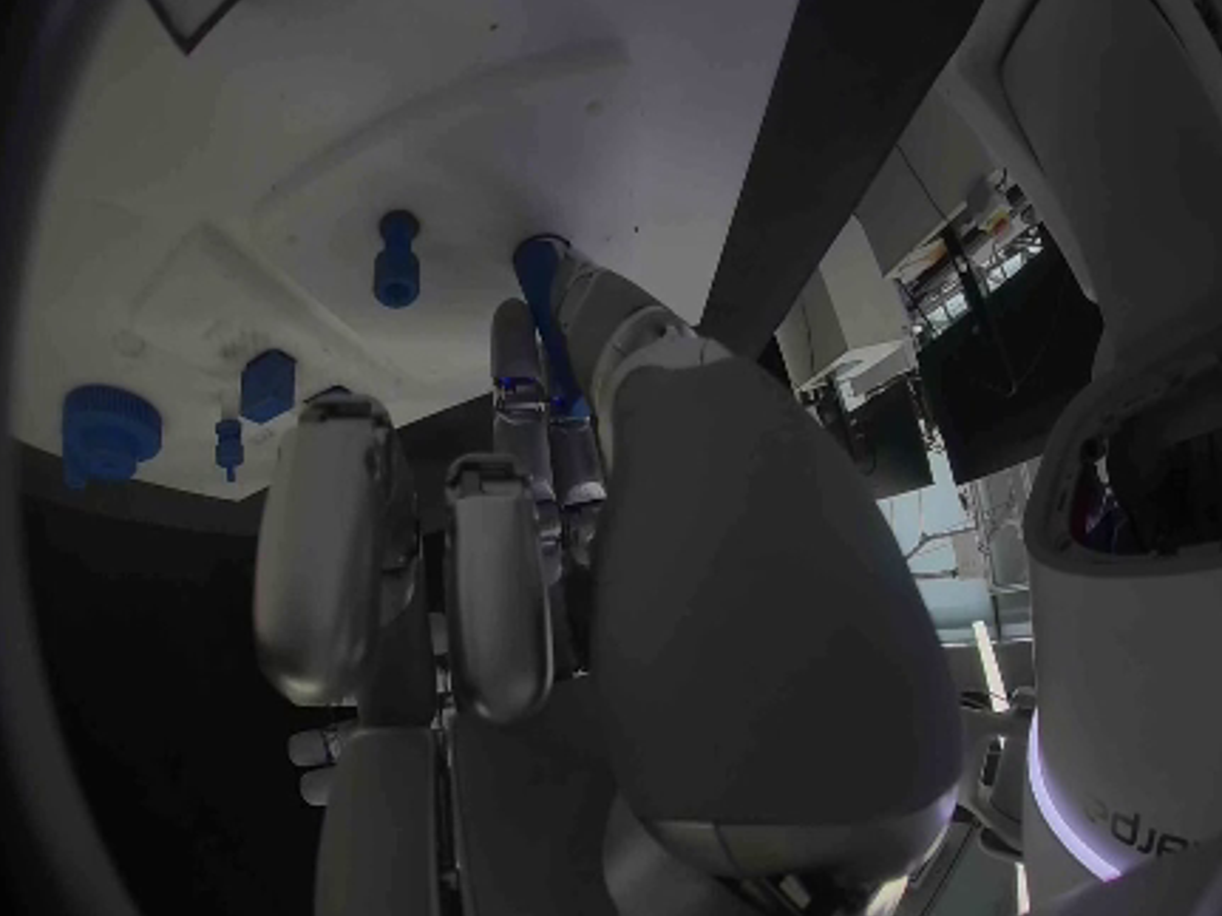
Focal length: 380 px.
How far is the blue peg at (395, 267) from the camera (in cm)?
9.1
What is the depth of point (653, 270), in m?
0.172
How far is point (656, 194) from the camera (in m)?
0.130
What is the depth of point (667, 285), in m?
0.188
